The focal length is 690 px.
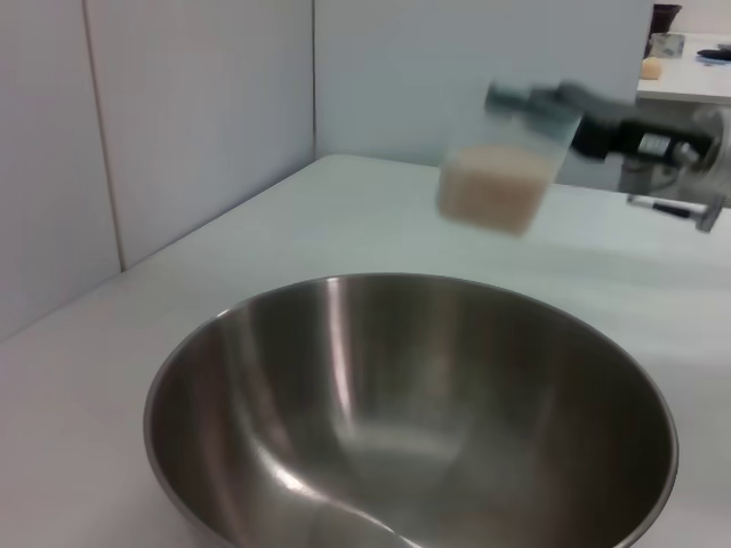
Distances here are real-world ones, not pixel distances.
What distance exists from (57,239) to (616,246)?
0.487m

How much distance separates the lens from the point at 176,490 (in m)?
0.275

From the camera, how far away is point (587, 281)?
59.4 centimetres

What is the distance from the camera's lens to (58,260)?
20.74 inches

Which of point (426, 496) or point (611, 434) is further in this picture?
point (426, 496)

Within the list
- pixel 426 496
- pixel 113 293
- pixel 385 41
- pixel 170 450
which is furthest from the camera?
pixel 385 41

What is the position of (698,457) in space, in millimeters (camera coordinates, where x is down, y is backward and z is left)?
(103, -399, -194)

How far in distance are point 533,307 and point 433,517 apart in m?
0.123

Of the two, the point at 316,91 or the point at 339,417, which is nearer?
the point at 339,417

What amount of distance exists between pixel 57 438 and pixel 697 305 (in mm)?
474

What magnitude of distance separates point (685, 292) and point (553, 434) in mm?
281

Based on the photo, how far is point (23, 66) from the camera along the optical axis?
466 mm

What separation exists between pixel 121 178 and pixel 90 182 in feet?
0.113

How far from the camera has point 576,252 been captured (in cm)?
64.7

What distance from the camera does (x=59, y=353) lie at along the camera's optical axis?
0.486 meters

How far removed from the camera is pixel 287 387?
1.268 feet

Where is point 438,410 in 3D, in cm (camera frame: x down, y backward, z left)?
(7.8, -40.6, -4.7)

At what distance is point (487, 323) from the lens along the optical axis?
397 mm

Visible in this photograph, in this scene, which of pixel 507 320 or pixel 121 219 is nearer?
pixel 507 320

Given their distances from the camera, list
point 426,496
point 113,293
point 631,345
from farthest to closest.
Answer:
1. point 113,293
2. point 631,345
3. point 426,496

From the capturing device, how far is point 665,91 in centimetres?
149.7

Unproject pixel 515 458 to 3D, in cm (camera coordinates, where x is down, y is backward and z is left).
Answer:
(9.8, -37.6, -8.5)

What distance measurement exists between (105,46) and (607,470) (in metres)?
0.455
